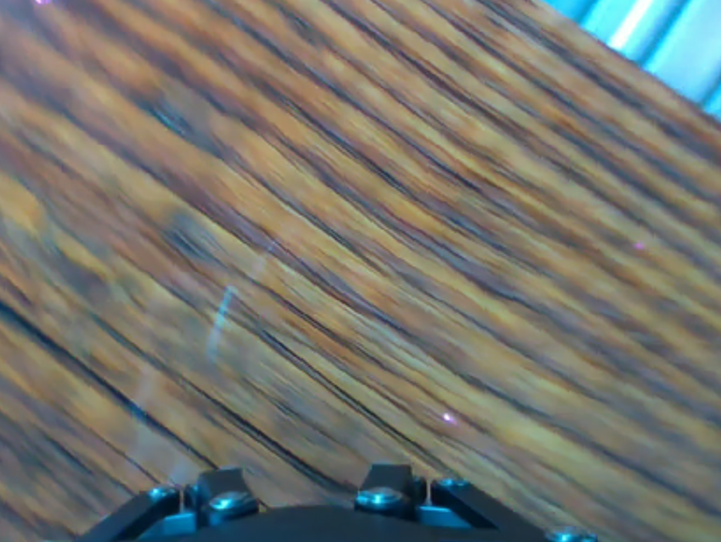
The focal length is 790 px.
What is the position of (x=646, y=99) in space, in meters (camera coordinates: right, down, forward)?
(0.149, -0.089, 0.424)

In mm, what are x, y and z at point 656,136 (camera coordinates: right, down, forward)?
(155, -70, 426)

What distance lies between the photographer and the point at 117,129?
0.40m

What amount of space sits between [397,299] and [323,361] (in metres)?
0.05

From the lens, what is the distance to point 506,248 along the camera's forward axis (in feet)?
1.39

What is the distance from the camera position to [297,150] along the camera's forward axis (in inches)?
16.21

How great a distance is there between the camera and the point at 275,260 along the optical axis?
41.5cm

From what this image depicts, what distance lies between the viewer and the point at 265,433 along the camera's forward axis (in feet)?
1.38

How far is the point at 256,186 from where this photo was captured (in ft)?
1.35

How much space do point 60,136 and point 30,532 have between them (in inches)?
8.14

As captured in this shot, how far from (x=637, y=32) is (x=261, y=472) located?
0.30 m

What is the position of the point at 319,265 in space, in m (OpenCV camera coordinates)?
(-0.021, -0.003, 0.417)

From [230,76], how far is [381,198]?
0.10 m

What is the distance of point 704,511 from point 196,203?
317 mm

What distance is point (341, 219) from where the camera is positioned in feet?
1.36

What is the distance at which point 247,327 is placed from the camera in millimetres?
416

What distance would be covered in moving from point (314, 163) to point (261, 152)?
2.8 cm

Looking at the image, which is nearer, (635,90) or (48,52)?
(48,52)

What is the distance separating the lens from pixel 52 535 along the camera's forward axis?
16.34 inches

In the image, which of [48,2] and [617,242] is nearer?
[48,2]
